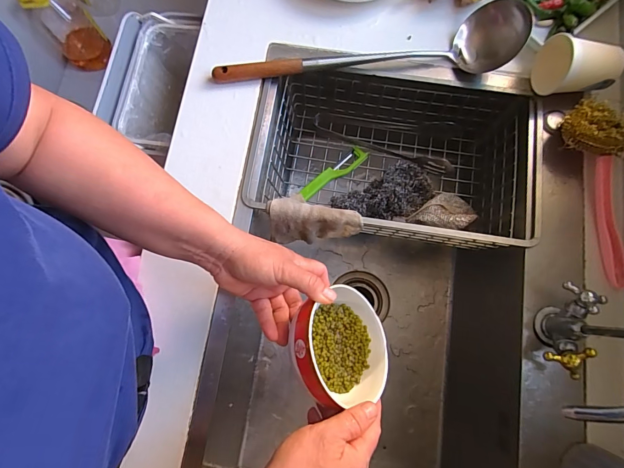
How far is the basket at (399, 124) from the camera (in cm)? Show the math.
Edge pixels: (249, 143), (541, 184)
Physical size ≈ 43.6 cm
Size in the image = √((541 - 249)² + (184 - 143)²) = 295 px
Focal length ≈ 350 px
Distance from the camera = focal length × physical size / size in the image = 350 × 43.6 / 295 = 51.7 cm
